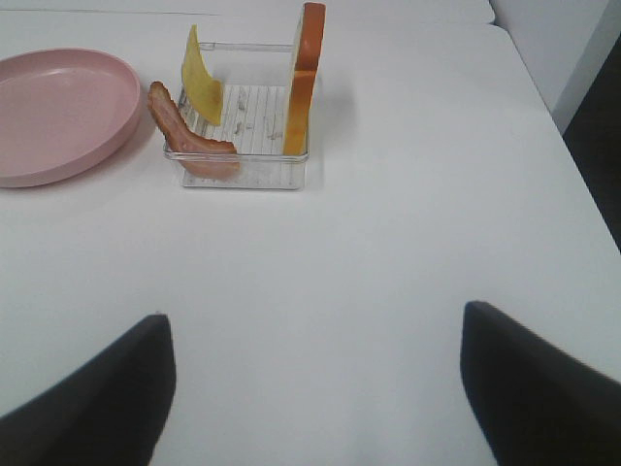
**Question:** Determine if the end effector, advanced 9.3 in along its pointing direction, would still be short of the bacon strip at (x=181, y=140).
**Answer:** Yes

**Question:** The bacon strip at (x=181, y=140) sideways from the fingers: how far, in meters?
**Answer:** Centering the tool tip on the bacon strip at (x=181, y=140) calls for a sideways translation of 0.112 m left.

